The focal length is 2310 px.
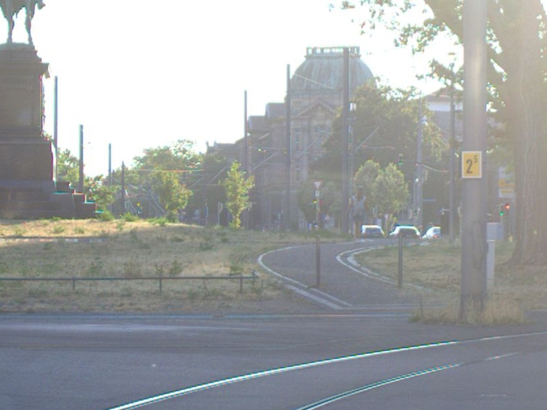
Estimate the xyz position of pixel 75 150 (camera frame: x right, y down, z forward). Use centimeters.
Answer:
(-670, -184, 7832)

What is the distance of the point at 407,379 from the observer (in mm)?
22548

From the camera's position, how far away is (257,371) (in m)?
23.8

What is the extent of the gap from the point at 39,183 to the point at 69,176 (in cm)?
131

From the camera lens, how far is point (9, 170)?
78.0 m

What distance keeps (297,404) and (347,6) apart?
37518 millimetres

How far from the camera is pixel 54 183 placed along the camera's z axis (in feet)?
256

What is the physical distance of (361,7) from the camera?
59.0 meters

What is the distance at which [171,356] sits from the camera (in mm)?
25431

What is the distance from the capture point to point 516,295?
1633 inches

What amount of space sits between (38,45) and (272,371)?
5600 cm

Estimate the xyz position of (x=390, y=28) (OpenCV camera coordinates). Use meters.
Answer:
(3.01, -4.48, 59.24)

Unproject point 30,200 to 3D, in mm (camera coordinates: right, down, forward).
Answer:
(-8023, -153, 76224)

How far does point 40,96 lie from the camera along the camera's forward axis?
257ft

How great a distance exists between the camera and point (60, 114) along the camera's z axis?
3095 inches
